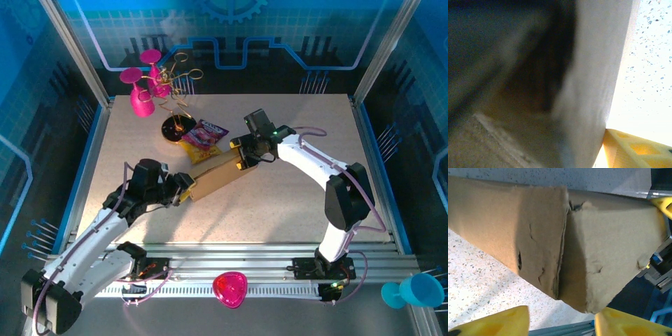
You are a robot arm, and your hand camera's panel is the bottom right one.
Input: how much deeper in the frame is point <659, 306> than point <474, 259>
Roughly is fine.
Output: 47 centimetres
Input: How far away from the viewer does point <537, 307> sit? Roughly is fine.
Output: 34 centimetres
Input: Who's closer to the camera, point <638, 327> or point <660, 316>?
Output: Point <638, 327>
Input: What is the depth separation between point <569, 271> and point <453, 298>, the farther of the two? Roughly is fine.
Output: 12 centimetres
